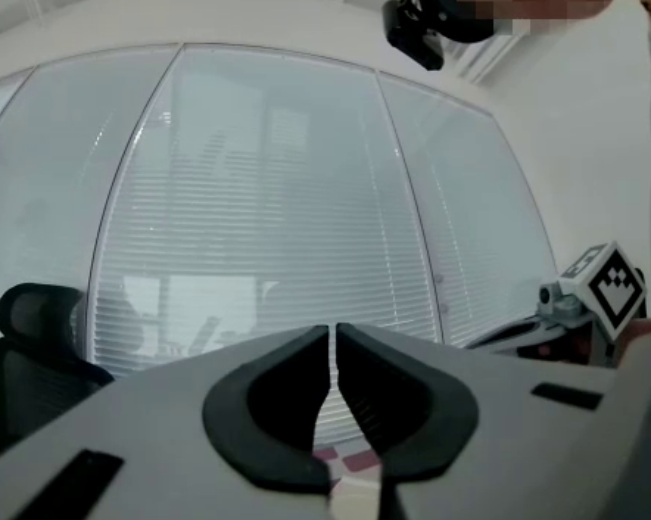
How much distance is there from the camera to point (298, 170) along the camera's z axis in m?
0.736

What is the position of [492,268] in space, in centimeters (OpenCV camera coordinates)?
(77.1, 6.5, 88.9)

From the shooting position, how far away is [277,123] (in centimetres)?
75.5

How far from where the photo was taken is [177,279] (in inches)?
22.35

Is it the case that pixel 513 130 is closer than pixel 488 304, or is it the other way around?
pixel 488 304

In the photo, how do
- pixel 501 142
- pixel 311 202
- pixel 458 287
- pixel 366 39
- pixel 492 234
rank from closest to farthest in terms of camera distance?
pixel 311 202 → pixel 458 287 → pixel 492 234 → pixel 366 39 → pixel 501 142

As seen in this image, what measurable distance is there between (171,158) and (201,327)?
556mm

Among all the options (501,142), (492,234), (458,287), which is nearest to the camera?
(458,287)

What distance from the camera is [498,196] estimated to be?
1.034 metres

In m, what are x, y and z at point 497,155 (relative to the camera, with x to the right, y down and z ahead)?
(1.163, -0.666, 1.150)

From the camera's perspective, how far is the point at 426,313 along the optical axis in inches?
29.40

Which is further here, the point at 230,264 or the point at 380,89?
the point at 380,89

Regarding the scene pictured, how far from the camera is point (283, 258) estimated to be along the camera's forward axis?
0.663 metres

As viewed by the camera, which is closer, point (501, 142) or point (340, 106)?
point (340, 106)

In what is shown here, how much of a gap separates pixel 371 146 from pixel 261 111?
0.487m

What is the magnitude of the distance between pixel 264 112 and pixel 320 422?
3.547 ft

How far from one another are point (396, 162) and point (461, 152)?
0.519 m

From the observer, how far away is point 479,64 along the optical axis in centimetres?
117.3

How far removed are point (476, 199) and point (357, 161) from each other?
67.3 centimetres

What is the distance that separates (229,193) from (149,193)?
263mm

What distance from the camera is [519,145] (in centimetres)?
126.3

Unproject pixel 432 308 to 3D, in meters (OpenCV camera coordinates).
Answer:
(0.380, 0.184, 0.757)

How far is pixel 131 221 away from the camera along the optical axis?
21.67 inches
